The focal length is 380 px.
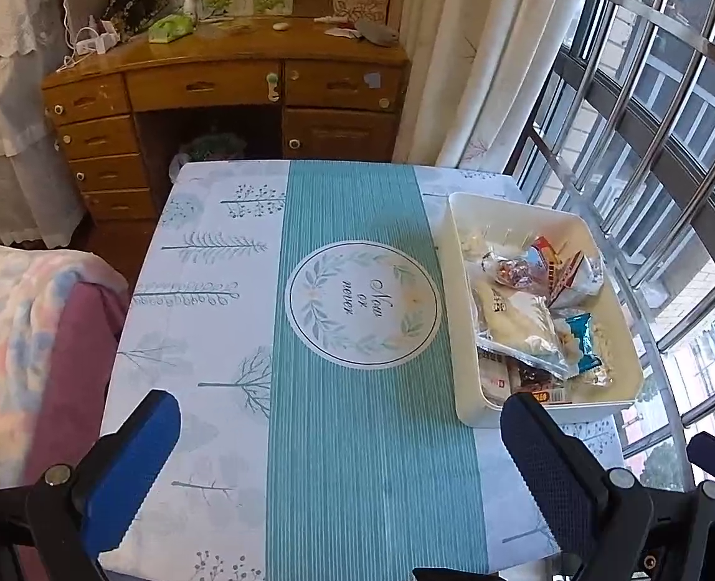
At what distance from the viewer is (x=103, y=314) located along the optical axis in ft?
2.228

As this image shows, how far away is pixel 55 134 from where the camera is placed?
991mm

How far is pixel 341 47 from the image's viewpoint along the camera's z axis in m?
0.928

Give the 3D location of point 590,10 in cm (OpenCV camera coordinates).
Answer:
(48.5, -56.1, 51.2)

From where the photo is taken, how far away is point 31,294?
20.49 inches

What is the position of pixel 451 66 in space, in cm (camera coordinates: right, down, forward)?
(16.5, -37.8, 56.0)

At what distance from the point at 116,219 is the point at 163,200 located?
0.228m

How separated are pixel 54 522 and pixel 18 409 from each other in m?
0.629

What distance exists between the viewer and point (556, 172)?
68.8 centimetres

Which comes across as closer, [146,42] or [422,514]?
[422,514]

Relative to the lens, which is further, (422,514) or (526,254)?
(526,254)

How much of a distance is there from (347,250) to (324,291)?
81mm

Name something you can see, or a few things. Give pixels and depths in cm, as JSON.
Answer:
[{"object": "bin", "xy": [454, 300], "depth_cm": 45.8}, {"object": "wooden desk", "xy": [227, 82], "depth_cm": 92.6}]

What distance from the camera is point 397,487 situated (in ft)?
1.178

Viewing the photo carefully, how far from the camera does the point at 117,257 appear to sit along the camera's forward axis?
4.099ft

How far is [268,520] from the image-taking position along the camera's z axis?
32.3 cm

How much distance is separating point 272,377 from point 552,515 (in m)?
0.377

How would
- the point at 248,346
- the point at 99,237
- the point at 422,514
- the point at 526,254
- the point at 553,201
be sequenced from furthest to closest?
the point at 99,237 → the point at 553,201 → the point at 526,254 → the point at 248,346 → the point at 422,514
